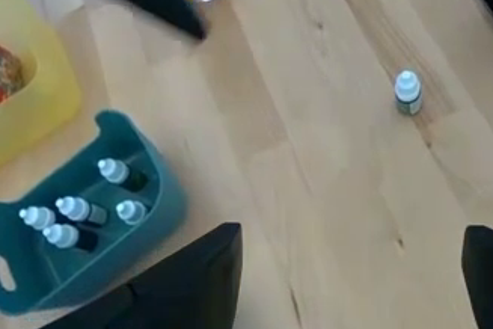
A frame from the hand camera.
What is the current distance between the fingertips and the yellow tray at pixel (2,133)?
Options: 42 cm | 73 cm | 218 cm | 126 cm
Answer:
42 cm
